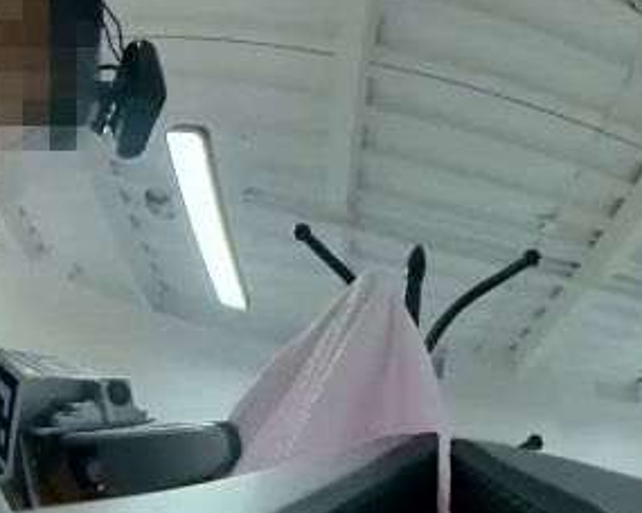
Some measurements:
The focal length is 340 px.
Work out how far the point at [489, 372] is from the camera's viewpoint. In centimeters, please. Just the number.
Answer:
230.0
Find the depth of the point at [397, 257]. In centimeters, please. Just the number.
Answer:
207.1
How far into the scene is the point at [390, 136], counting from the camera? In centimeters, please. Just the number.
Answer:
156.9
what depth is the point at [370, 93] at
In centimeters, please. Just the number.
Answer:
146.9
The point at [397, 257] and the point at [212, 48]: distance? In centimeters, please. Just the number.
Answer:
150.6
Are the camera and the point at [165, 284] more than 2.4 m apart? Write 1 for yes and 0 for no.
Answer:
1
